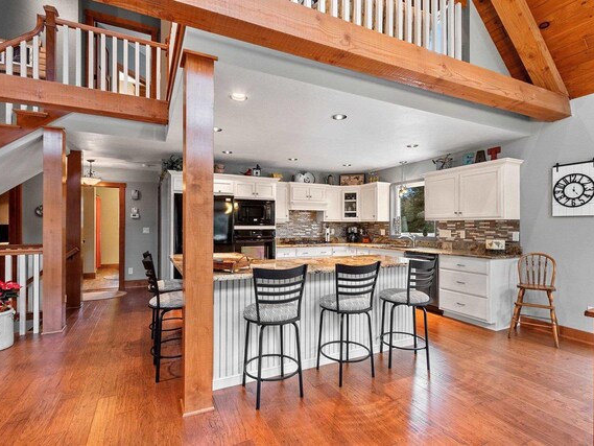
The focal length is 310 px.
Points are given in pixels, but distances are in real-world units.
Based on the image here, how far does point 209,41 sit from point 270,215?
11.8ft

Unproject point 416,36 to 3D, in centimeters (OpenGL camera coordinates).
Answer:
(108, 170, -284)

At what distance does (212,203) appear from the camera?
211 cm

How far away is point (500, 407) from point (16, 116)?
539 cm

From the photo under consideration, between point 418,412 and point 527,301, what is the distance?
2.85 m

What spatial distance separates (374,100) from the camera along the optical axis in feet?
9.25

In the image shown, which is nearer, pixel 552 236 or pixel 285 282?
pixel 285 282

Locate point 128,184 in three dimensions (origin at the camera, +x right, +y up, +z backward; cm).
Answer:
(-332, 76, -609)

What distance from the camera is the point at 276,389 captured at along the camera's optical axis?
2.42m

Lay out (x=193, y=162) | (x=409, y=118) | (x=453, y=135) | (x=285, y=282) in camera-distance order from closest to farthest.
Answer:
(x=193, y=162) → (x=285, y=282) → (x=409, y=118) → (x=453, y=135)

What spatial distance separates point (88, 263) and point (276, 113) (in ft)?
20.9

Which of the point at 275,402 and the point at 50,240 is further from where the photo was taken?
the point at 50,240

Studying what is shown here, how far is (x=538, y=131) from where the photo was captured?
152 inches

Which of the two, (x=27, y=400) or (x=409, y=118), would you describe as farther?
(x=409, y=118)

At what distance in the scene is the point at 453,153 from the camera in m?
4.88

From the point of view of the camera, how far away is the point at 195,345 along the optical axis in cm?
205

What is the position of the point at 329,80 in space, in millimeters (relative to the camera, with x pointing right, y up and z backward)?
(267, 1174, -2569)

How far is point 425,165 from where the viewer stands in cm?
546

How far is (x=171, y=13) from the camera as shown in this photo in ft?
5.80

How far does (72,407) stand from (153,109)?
2916 mm

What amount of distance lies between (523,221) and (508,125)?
126cm

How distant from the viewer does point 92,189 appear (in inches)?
283

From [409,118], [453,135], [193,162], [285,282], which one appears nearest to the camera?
[193,162]
